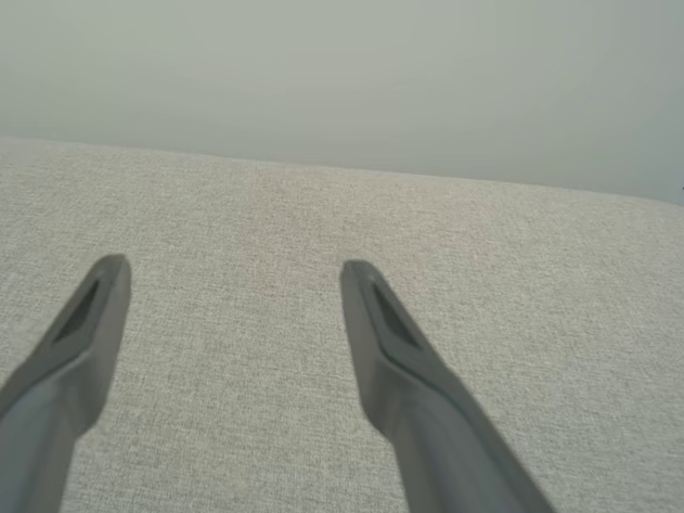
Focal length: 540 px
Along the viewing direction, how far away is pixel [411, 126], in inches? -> 25.7 inches
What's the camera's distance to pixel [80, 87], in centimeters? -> 62.3 centimeters
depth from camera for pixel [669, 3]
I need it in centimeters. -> 56.9 centimeters
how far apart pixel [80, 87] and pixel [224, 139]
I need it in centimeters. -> 20.0 centimeters
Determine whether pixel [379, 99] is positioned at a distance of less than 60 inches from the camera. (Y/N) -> Y
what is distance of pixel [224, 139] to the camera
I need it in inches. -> 26.2 inches
